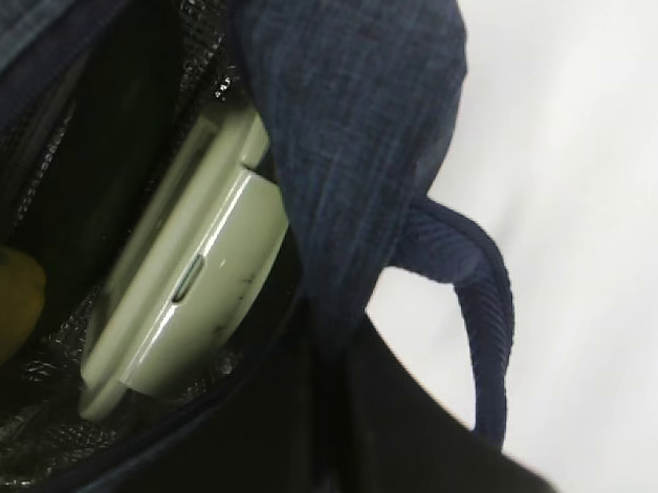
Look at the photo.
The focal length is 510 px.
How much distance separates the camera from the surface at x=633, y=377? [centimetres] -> about 32.2 cm
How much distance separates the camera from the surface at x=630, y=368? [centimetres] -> about 32.0 cm
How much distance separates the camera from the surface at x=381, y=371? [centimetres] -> about 8.6 cm
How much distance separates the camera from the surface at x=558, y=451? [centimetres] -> about 32.7 cm
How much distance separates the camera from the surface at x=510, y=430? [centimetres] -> about 32.0 cm
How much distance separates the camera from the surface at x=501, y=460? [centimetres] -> about 6.4 cm
